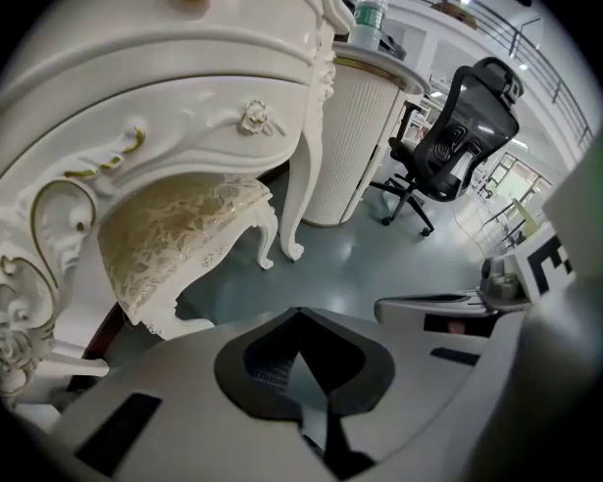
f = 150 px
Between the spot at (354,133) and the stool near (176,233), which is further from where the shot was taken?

the spot at (354,133)

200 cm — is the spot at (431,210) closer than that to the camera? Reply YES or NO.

YES

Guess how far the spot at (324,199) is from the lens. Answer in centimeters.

67.6 cm

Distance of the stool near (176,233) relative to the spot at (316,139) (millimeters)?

310 mm

